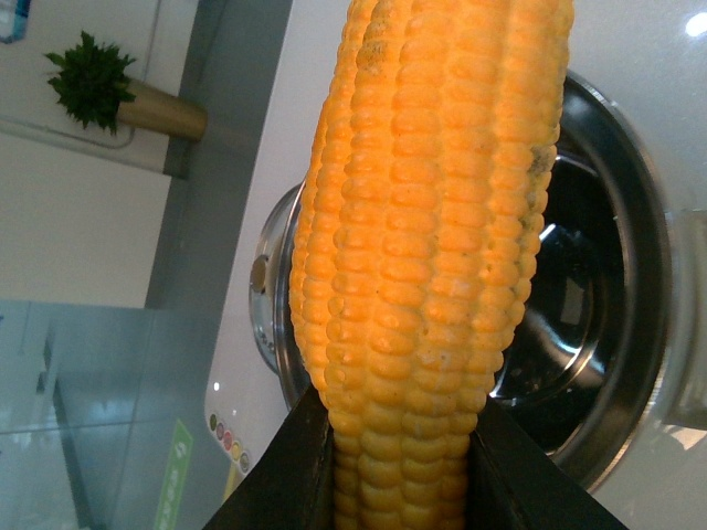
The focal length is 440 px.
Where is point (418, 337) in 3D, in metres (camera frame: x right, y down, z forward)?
(0.010, 0.011, 0.071)

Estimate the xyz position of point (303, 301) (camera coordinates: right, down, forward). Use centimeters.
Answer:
(-1.0, 0.6, 8.4)

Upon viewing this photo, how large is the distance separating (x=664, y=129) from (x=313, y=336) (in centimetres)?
28.8

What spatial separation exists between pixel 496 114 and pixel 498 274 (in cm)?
2.6

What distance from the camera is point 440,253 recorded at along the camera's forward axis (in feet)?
0.235

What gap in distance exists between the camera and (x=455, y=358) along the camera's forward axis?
0.235 ft

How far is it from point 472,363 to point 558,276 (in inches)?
9.29

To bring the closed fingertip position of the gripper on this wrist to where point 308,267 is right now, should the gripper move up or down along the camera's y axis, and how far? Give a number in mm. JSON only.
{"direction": "up", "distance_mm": 23}

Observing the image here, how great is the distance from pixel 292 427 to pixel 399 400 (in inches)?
0.71

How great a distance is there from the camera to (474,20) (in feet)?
0.234

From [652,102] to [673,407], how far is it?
21.3cm

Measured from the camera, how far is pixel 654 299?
147mm

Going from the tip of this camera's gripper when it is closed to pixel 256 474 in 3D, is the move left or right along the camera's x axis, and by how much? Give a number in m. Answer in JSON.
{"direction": "left", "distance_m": 0.022}

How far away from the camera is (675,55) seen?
26.8cm

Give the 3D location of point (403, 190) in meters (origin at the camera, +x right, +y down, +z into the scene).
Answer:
(0.008, -0.013, 0.072)

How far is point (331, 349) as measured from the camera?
0.075 meters

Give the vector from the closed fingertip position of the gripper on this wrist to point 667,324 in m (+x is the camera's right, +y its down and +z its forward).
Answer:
(0.095, -0.005, 0.042)

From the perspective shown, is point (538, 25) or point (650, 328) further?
point (650, 328)

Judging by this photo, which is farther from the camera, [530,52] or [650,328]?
[650,328]

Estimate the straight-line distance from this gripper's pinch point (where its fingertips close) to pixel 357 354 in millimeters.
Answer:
29

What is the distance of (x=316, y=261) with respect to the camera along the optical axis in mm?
80

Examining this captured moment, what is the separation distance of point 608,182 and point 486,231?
0.390 feet

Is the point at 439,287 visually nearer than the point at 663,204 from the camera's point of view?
Yes

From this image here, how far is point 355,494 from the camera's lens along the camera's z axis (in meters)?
0.075

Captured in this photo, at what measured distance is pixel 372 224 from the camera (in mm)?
74
